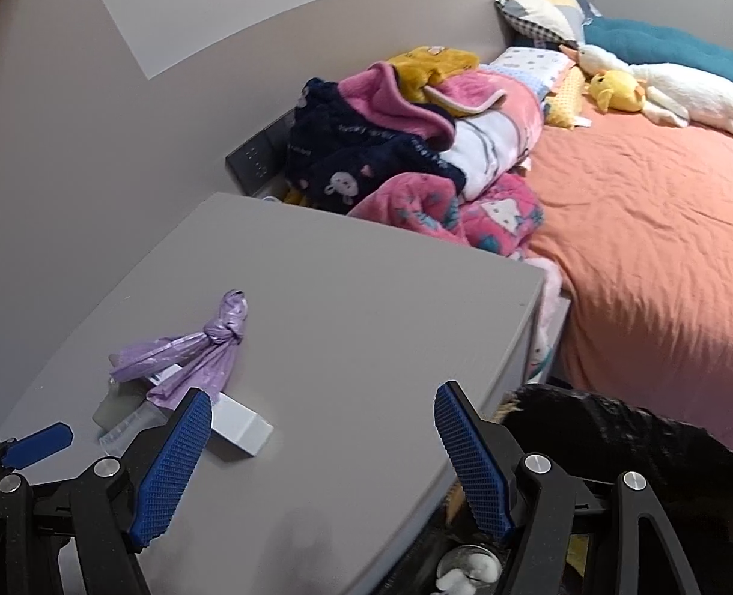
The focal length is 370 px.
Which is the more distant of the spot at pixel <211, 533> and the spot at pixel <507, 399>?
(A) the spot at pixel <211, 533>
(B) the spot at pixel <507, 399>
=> (B) the spot at pixel <507, 399>
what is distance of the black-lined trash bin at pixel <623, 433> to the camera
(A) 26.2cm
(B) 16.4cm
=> (A) 26.2cm
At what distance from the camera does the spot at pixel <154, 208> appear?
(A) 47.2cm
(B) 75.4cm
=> (A) 47.2cm
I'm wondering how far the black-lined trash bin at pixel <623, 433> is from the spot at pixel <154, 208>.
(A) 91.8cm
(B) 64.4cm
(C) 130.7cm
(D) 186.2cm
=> (B) 64.4cm
